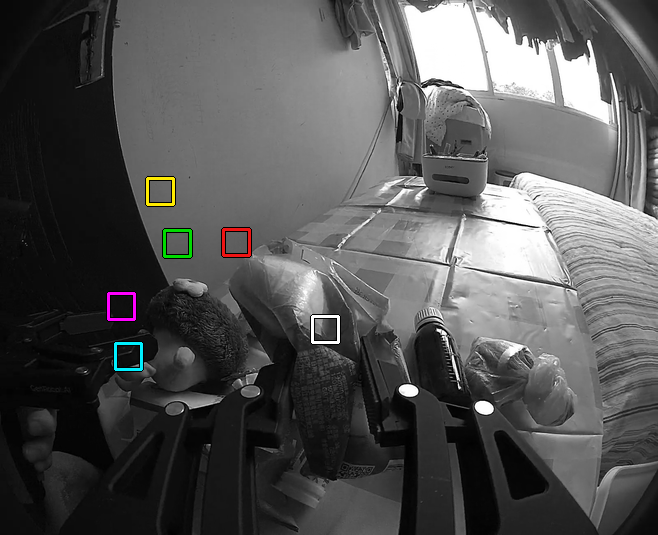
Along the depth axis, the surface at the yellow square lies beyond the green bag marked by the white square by 13.2 inches.
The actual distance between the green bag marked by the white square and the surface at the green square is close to 21.7 inches.
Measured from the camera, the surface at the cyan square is 4.3 inches away.
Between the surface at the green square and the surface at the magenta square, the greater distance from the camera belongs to the surface at the green square.
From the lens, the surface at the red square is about 26.1 inches away.
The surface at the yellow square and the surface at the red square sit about 10.4 inches from each other.
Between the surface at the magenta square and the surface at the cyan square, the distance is 10.0 inches.
